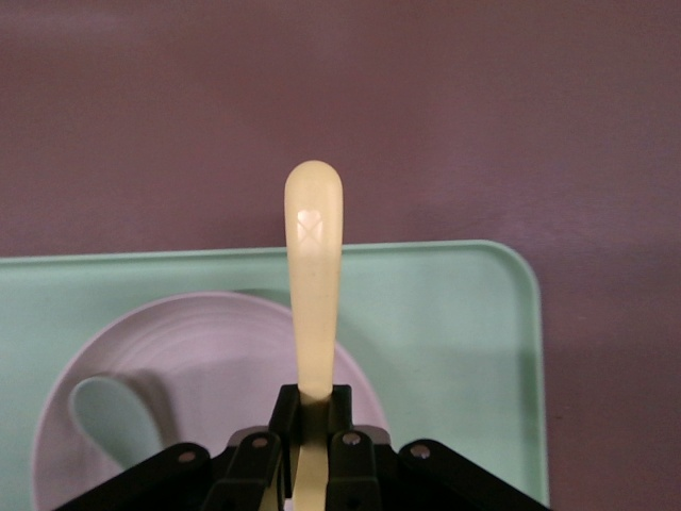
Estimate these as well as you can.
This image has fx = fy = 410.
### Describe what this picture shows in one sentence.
A black gripper holds a pale yellow, round-ended handle upright in front of a light green tray that has a pinkish plate and a pale spoon on it, all on a dark reddish-brown surface.

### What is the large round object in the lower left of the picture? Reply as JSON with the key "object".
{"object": "plate"}

### So how far away from us is the plate at column 203, row 361 in this picture?
24.2 centimetres.

### Given 62 centimetres, is the spot at pixel column 522, row 240 nearer the camera than that?
Yes.

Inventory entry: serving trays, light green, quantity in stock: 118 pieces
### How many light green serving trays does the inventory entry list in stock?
The entry lists 118 pieces in stock.

### Tell me the distance from the viewpoint to the spot at pixel column 40, row 273.
25.0 centimetres.

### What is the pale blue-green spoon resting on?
The spoon is resting on a pinkish-purple plate.

